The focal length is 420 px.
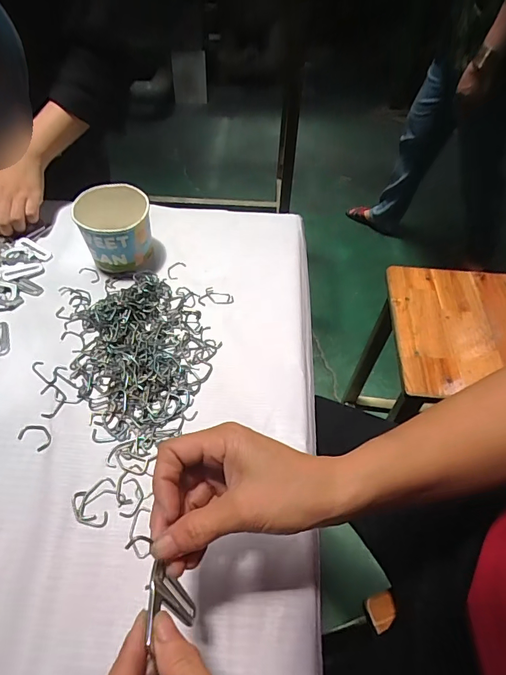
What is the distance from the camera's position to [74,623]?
0.981 feet

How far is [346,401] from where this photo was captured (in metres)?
1.192

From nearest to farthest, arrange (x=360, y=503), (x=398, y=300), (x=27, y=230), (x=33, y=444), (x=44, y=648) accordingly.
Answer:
(x=360, y=503), (x=44, y=648), (x=33, y=444), (x=27, y=230), (x=398, y=300)

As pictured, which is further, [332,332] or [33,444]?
[332,332]

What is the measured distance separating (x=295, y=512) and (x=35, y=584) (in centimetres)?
22.4

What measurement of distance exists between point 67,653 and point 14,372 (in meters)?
0.264

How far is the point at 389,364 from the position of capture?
147.8 cm

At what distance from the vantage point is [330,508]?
9.36 inches

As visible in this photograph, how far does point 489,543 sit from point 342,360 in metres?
1.219

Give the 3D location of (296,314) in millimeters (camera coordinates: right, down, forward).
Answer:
(55, -29, 525)

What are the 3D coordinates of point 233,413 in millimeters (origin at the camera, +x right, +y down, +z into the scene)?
(-20, 76, 414)

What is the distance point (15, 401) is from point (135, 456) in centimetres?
14.2

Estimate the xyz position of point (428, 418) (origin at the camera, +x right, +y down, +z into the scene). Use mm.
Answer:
(124, 57, 294)

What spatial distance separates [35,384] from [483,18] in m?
1.759

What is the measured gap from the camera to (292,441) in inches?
15.58

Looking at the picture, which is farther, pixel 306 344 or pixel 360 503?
pixel 306 344

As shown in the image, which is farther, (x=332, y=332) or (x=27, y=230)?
(x=332, y=332)

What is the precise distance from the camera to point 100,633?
0.295m

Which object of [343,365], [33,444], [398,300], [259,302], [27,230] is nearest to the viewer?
[33,444]

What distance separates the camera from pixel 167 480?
0.241 meters

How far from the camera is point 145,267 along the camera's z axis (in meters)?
0.548

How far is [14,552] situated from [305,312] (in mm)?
383

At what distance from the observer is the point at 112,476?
1.208 ft
